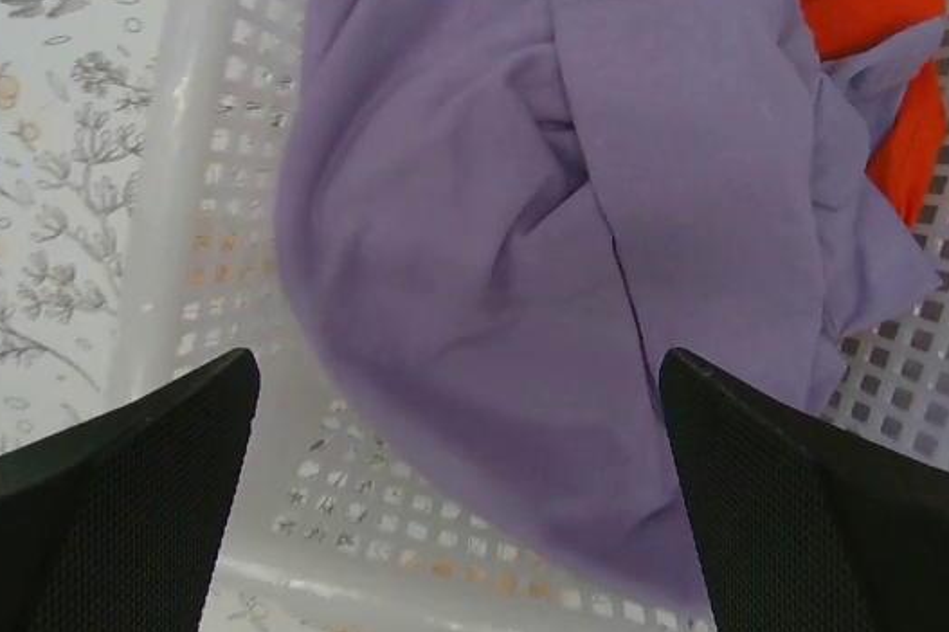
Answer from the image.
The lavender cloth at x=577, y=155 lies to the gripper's right.
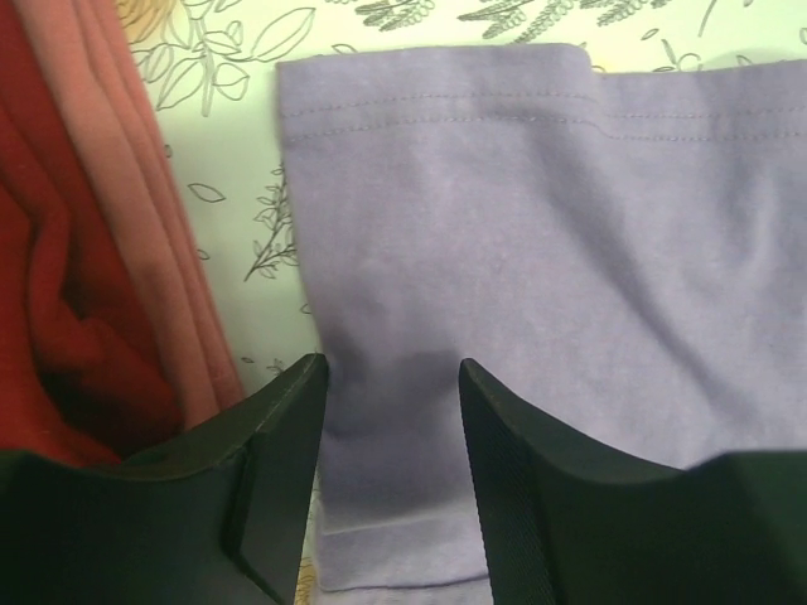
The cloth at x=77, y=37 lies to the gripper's left.
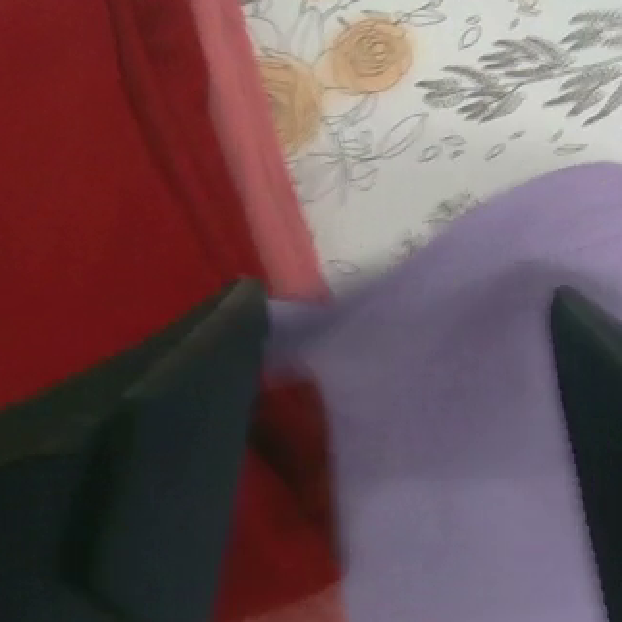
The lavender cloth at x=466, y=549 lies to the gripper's right.
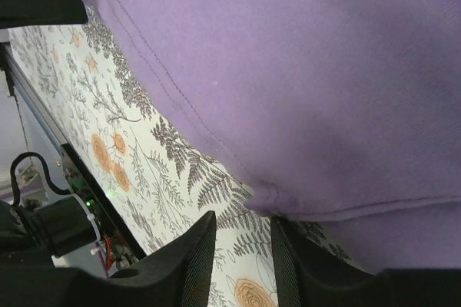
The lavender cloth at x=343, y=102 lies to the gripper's right.
